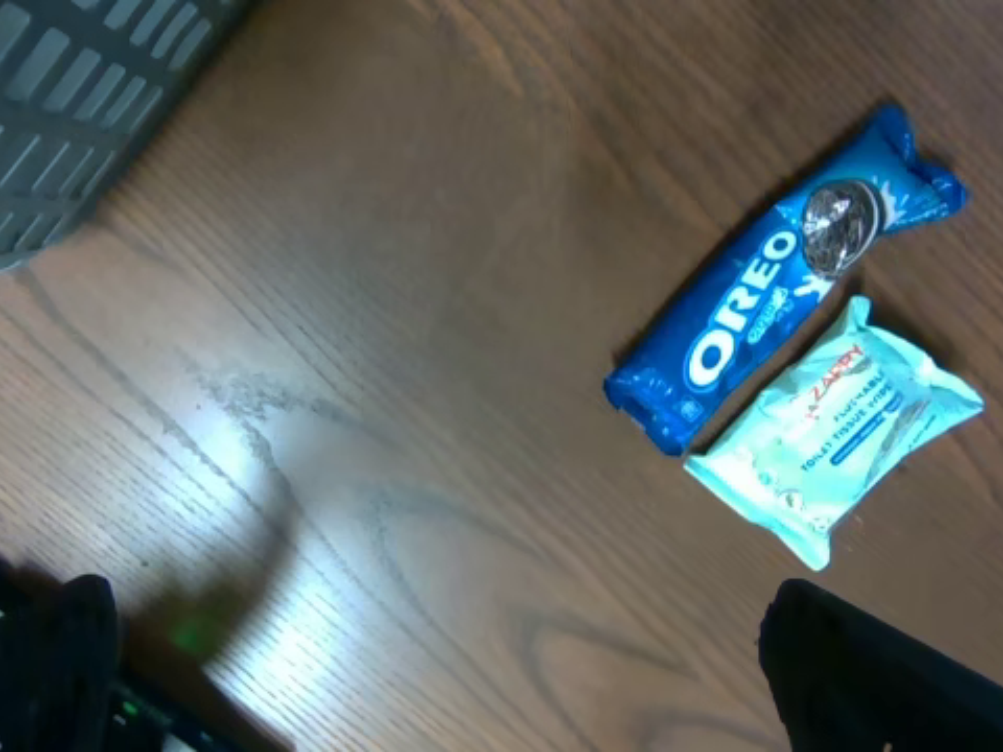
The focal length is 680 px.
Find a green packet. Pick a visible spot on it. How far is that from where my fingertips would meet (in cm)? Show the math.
Where the fingertips would meet: pixel (428, 617), depth ~ 9.5 cm
Green packet: pixel (864, 400), depth ~ 34.6 cm
Forward = object depth - fingertip depth = 34.6 - 9.5 = 25.1 cm
Right of the fingertips ~ 22.2 cm
Down from the fingertips ~ -2.2 cm
Distance = sqrt(forward**2 + right**2 + down**2) = sqrt(25.1**2 + 22.2**2 + (-2.2)**2) = 33.6 cm
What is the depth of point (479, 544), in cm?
38.4
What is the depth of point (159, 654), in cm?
39.7
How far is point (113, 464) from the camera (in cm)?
37.9
